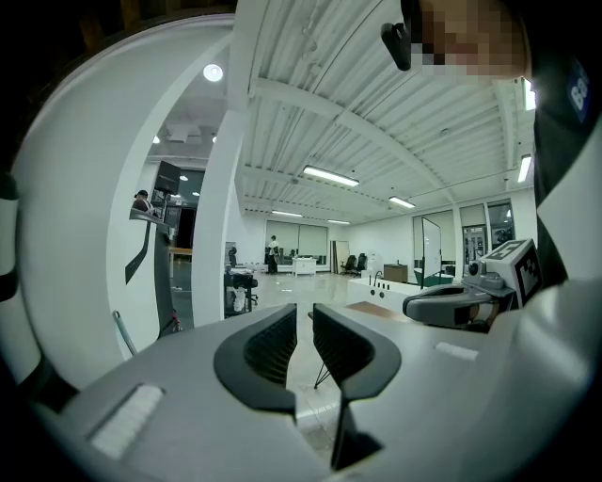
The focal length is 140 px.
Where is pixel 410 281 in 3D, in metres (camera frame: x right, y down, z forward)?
(3.913, 1.697, 4.297)

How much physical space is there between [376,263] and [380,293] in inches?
141.15

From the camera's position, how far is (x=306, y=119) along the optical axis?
5.246 feet

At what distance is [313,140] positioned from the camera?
2.019m

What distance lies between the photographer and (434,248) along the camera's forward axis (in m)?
1.871

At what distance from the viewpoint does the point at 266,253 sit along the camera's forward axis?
6.072 meters

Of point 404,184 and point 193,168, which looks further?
point 193,168

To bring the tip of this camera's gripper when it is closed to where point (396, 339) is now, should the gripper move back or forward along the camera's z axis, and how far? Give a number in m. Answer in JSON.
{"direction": "back", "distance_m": 0.064}

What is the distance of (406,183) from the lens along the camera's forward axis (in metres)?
2.922

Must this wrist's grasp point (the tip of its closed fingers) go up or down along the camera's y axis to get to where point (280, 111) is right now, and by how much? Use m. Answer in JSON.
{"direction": "up", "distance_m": 1.662}

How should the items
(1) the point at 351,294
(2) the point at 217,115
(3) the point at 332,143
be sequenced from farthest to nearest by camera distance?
(2) the point at 217,115
(1) the point at 351,294
(3) the point at 332,143

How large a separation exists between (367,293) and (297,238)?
3991mm

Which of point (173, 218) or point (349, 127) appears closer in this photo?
point (349, 127)

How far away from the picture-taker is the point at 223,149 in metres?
1.117

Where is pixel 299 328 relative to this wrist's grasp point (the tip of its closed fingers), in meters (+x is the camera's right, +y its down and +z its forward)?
(-0.067, 1.393, 1.862)

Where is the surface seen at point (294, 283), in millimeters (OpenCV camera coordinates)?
(-290, 1655, 4678)

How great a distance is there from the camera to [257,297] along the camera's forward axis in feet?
10.126

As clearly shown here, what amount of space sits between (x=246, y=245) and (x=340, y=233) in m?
4.198

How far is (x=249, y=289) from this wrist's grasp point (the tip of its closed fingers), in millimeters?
1805

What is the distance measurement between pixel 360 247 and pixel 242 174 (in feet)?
17.577

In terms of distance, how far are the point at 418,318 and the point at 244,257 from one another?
6.505m

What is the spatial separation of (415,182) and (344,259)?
4207mm

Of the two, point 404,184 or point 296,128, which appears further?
point 404,184

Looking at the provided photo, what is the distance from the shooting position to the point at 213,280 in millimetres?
1027

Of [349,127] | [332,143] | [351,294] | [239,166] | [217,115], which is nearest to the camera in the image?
[349,127]

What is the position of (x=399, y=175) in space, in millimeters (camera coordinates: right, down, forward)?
(2154, -1350, 2678)

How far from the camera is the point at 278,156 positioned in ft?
8.005
